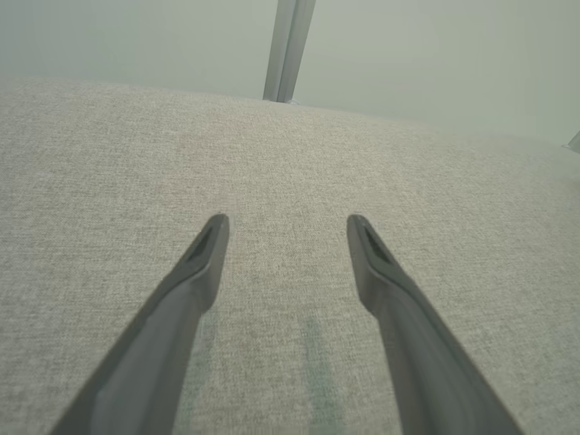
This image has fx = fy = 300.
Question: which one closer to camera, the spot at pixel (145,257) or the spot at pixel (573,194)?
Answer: The spot at pixel (145,257).

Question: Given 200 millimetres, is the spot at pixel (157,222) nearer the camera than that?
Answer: Yes.

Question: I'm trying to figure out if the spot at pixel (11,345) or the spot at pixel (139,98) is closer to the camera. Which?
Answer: The spot at pixel (11,345).

